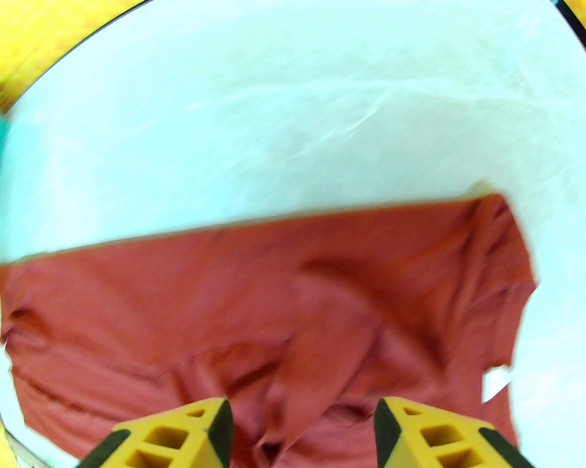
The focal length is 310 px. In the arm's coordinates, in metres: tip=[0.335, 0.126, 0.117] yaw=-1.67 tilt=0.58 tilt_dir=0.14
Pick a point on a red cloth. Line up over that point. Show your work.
Red cloth: at (310, 319)
Where the gripper would land: (324, 337)
Error right in the picture ≈ -0.010 m
Error up in the picture ≈ 0.012 m
Picture right, in the arm's axes = (cos(yaw), sin(yaw)) = (cos(-1.67), sin(-1.67)) = (-0.099, -0.995)
Picture up, in the arm's axes = (-sin(yaw), cos(yaw)) = (0.995, -0.099)
Move = error right × picture right + error up × picture up = -0.010 × (-0.099, -0.995) + 0.012 × (0.995, -0.099) = (0.013, 0.009) m
New position = tip + move = (0.335, 0.126) + (0.013, 0.009) = (0.348, 0.135) m
Distance to move = √(0.013² + 0.009²) = 0.016 m
Lined up before the move (within 0.02 m)? 0.016 < 0.02, so yes
